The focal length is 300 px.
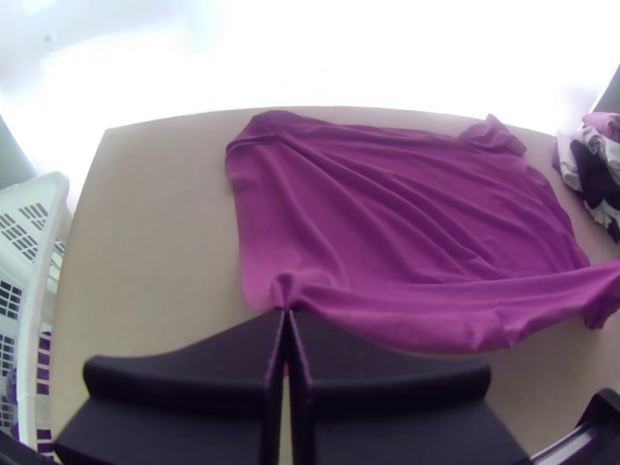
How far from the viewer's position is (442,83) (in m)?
0.614

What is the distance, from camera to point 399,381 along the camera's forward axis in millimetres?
39

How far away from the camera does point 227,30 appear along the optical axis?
445 mm

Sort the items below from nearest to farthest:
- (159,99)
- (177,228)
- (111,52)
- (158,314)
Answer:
(158,314), (177,228), (111,52), (159,99)

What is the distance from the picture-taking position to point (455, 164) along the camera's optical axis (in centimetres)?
45.3

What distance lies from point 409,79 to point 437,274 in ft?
1.618

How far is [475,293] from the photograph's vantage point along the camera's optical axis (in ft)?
1.023

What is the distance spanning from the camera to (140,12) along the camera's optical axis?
0.357m

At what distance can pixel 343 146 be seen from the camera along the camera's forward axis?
1.448 ft

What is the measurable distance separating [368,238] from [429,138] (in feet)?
0.840

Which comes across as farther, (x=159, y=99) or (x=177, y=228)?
(x=159, y=99)

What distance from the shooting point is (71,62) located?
37.9 centimetres

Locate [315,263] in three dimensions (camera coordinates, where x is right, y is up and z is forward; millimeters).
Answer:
(6, -34, 327)

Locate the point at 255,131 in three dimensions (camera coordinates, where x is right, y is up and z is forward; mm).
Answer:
(-82, 157, 435)

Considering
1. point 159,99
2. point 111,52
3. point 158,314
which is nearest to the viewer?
point 158,314

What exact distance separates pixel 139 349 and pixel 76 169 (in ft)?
2.200

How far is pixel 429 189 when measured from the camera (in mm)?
410

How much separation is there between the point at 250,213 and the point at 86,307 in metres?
0.235

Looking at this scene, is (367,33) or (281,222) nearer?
(281,222)

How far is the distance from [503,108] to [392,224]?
655 mm

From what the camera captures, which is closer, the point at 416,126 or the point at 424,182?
the point at 424,182

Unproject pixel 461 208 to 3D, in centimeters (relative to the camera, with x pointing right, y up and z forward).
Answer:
(22.6, 3.6, 40.0)

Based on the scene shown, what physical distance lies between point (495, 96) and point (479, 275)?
0.613m
